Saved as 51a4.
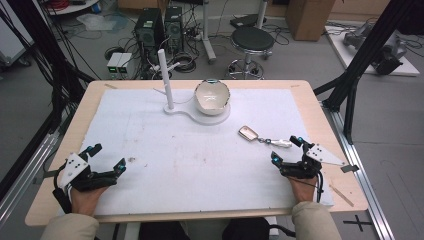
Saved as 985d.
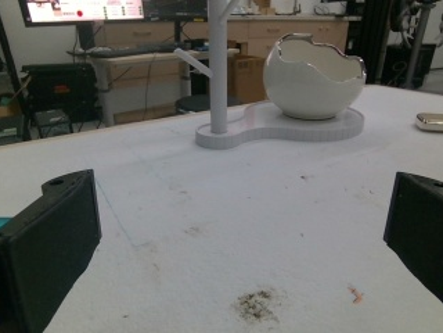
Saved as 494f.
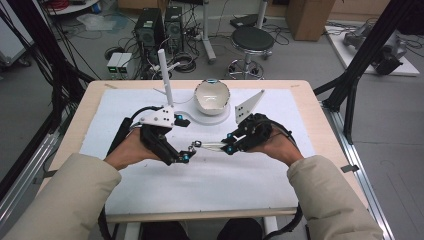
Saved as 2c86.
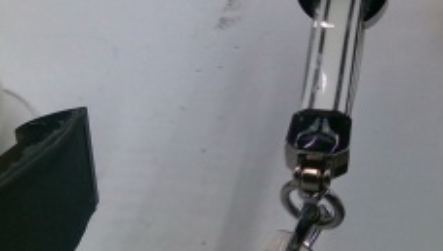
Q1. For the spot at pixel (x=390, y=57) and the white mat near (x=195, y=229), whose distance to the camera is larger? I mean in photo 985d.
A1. spot at pixel (x=390, y=57)

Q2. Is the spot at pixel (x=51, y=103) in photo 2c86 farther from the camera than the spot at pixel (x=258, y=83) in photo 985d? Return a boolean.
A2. false

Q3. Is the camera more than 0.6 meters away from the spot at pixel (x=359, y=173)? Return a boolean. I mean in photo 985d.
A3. false

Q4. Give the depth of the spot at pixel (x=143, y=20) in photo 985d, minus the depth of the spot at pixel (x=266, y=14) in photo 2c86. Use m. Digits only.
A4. 1.27

